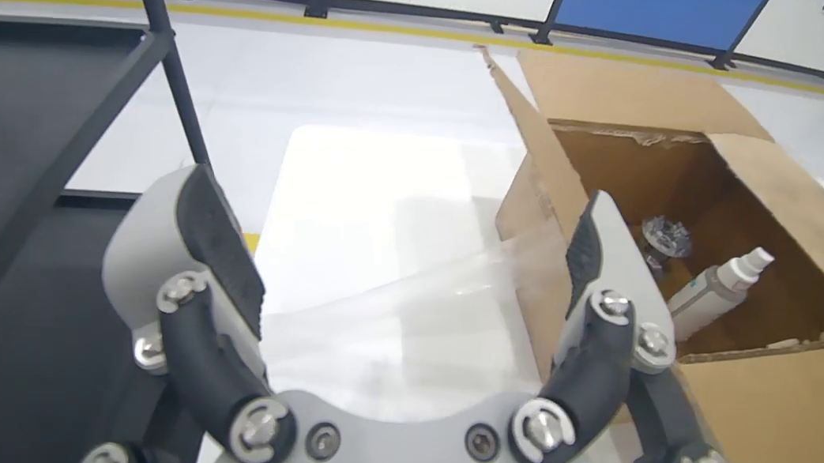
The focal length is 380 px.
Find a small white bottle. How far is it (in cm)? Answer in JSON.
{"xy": [719, 290], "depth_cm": 33.0}
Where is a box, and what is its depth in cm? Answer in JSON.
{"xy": [666, 142], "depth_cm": 39.9}
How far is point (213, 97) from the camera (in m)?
1.616
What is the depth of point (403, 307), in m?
0.384
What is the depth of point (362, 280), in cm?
39.8
